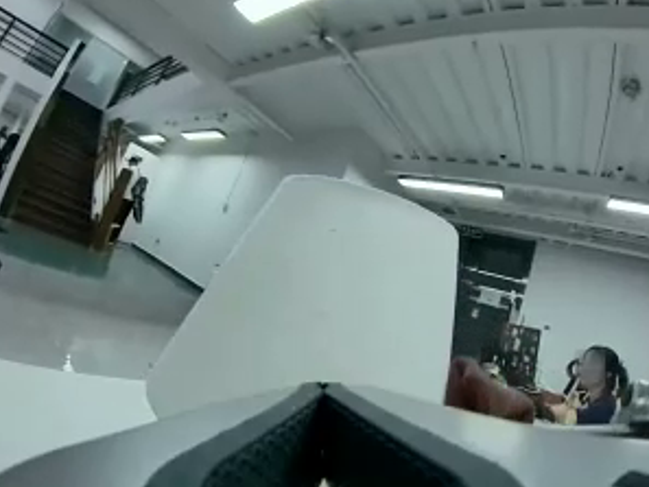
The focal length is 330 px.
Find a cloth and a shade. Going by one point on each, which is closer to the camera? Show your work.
Cloth: pixel (492, 387), depth ≈ 20.2 cm
Shade: pixel (328, 287), depth ≈ 17.6 cm
Comparison: 17.6 < 20.2
Answer: shade
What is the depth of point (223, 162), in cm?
488.0
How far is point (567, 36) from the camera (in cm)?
139.0
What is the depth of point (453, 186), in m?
3.29
